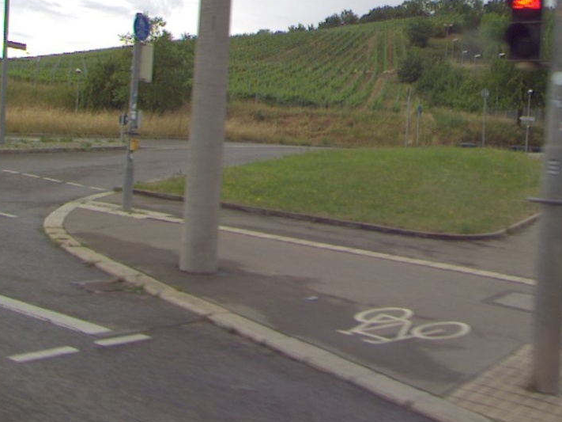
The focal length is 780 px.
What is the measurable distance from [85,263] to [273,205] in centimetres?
591

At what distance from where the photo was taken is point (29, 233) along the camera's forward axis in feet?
34.9

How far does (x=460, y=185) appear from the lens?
18543 millimetres

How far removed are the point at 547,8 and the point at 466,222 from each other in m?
7.20

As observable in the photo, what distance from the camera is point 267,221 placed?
13153mm

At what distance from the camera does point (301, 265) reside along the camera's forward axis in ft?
31.0

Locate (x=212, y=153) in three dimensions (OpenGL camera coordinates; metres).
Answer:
(-0.73, 0.61, -8.55)

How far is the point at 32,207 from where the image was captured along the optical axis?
521 inches

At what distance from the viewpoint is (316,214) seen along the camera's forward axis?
44.4ft

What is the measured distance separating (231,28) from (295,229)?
4.46 m

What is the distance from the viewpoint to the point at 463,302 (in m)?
8.03

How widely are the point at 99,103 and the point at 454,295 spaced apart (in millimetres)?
51056

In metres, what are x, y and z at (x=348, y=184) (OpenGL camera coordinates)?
(1.57, 0.58, -17.71)

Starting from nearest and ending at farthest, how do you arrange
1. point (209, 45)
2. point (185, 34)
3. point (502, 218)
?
point (209, 45) → point (502, 218) → point (185, 34)

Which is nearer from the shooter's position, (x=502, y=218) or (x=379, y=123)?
(x=502, y=218)

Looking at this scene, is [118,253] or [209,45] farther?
[118,253]

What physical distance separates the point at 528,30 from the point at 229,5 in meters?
4.02

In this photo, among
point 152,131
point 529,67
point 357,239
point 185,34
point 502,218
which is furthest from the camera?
point 185,34

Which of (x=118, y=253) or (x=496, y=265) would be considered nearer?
(x=118, y=253)

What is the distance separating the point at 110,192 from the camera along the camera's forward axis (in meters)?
15.8

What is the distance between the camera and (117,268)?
855 centimetres

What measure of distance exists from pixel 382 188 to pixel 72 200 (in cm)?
668

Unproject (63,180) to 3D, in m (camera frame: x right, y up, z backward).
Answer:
(-4.67, 0.65, -17.24)
